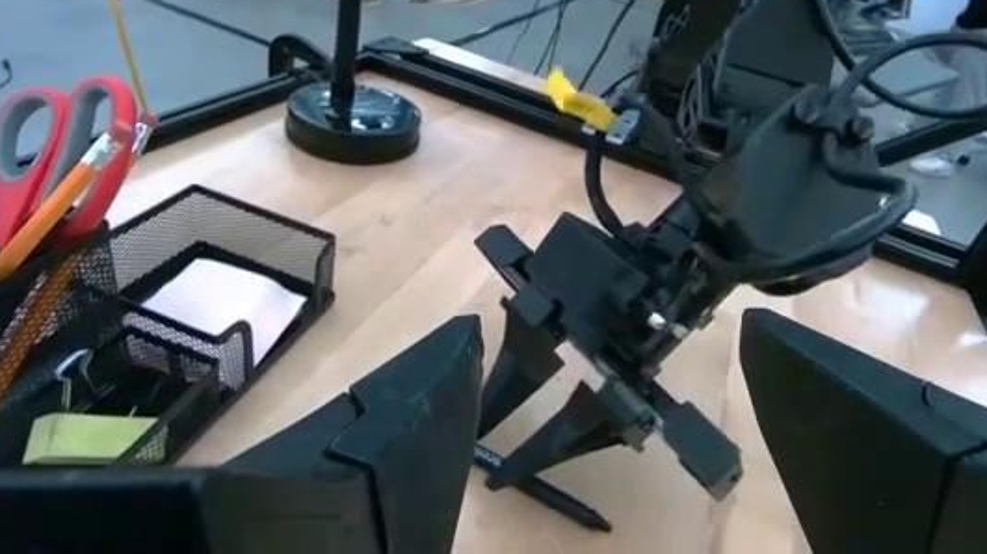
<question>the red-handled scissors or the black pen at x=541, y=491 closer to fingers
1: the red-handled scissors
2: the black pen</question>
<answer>2</answer>
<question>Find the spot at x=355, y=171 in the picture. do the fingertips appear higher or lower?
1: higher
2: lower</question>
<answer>2</answer>
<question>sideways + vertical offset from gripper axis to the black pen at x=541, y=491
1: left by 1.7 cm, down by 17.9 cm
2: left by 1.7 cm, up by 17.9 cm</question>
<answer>1</answer>
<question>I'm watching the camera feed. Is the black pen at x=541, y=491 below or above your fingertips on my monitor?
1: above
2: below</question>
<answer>2</answer>
